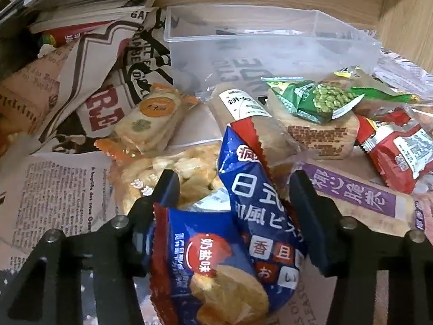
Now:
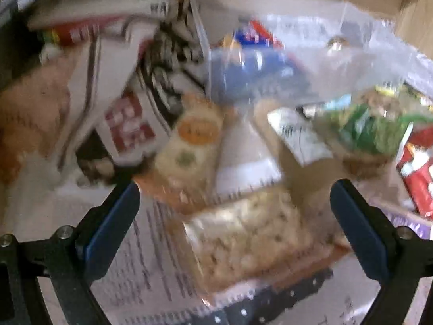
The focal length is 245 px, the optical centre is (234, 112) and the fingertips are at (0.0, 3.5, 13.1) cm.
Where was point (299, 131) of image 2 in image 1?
[243, 100]
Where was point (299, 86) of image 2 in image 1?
[258, 74]
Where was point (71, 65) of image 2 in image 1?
[62, 60]
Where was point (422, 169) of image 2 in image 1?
[387, 142]
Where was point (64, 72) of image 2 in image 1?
[56, 66]
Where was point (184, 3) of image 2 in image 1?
[162, 14]
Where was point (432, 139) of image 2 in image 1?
[402, 120]
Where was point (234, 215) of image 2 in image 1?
[168, 163]
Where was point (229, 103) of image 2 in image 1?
[192, 92]
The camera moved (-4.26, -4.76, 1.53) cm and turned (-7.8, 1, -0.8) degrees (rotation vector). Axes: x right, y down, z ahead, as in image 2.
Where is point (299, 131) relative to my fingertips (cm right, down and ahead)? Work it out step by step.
In image 1: (243, 100)
Lens distortion: small
Corrected for the turn = (243, 100) rotated by (7.8, -1, 0.8) degrees = (239, 66)
Parallax in y = 66 - 131 = -65 px
Pixels from centre = 66 - 112 = -46 px
Depth = (focal length * move down - pixels from centre * move ahead) / parallax = (245 * (-4.76) - (-46) * 1.53) / (-65) = (-1166.2 - (-70.38)) / (-65) = -1095.82 / (-65) = 16.9 cm
Right of the camera = (x - centre x) * depth / focal length = (299 - 234) * 16.9 / 245 = 4.5 cm
Down from the camera = (y - centre y) * depth / focal length = (131 - 112) * 16.9 / 245 = 1.3 cm
Offset = (right, down, depth) - fingertips = (4.5, 1.3, 16.9) - (0.0, 3.5, 13.1) = (4.5, -2.2, 3.8) cm
If I closed now, would that point be between the fingertips? no
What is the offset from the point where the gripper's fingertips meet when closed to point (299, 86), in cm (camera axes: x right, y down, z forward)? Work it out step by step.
In image 1: (258, 74)
Lens distortion: small
Corrected for the turn = (258, 74) rotated by (7.8, -1, 0.8) degrees = (255, 39)
Parallax in y = 39 - 86 = -47 px
Pixels from centre = 39 - 112 = -73 px
Depth = (focal length * move down - pixels from centre * move ahead) / parallax = (245 * (-4.76) - (-73) * 1.53) / (-47) = (-1166.2 - (-111.69)) / (-47) = -1054.51 / (-47) = 22.4 cm
Right of the camera = (x - centre x) * depth / focal length = (299 - 234) * 22.4 / 245 = 5.9 cm
Down from the camera = (y - centre y) * depth / focal length = (86 - 112) * 22.4 / 245 = -2.4 cm
Offset = (right, down, depth) - fingertips = (5.9, -2.4, 22.4) - (0.0, 3.5, 13.1) = (5.9, -5.9, 9.3) cm
If I closed now, would that point be between the fingertips? no
